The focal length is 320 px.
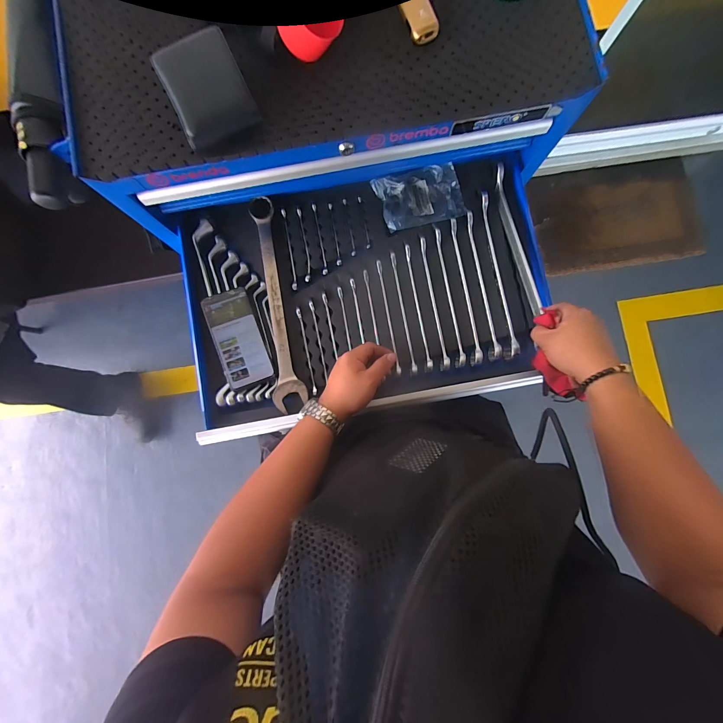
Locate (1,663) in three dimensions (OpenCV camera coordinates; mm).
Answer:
(-1447, 1214, 1300)

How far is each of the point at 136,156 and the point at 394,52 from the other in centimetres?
34.8

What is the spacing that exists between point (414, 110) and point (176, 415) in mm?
1367

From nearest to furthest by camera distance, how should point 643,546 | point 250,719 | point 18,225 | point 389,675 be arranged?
point 389,675, point 250,719, point 643,546, point 18,225

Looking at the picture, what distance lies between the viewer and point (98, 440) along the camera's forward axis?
134.7 cm

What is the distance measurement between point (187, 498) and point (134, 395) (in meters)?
0.488

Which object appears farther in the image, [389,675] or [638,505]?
[638,505]

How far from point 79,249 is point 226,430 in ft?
3.354

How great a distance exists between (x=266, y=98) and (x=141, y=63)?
0.172m

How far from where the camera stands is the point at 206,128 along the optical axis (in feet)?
1.235

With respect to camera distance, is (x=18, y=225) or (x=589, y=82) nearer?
(x=589, y=82)

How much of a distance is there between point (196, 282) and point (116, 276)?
927 mm

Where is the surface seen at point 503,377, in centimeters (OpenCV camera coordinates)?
(21.4, 2.4, 48.5)

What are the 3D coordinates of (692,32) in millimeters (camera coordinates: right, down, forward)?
(1367, -1360, 1336)

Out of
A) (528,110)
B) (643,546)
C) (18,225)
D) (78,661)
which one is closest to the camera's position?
(643,546)

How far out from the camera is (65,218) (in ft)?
3.291

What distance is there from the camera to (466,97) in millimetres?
406

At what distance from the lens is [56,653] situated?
1.314m

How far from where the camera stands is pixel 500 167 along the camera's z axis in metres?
0.537

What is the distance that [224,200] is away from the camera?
55.6 centimetres

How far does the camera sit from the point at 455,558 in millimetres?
158

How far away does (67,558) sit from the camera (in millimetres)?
1341

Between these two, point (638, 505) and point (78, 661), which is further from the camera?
point (78, 661)
